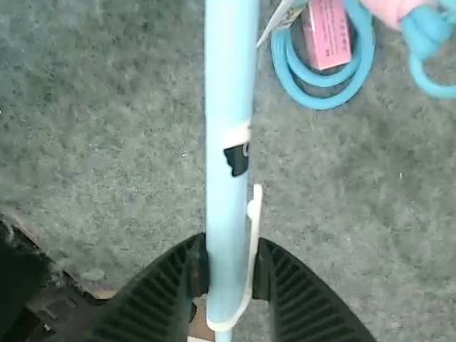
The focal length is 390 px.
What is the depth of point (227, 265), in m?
0.119
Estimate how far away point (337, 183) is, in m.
0.218
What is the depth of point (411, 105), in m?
0.200
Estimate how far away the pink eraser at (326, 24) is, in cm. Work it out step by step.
Real size ≈ 1.9 cm
Opposite edges: (303, 29), (347, 20)
Size in the image = √((347 - 303)² + (29 - 20)²) = 45 px
Depth = focal length × real size / size in the image = 390 × 1.9 / 45 = 16.5 cm
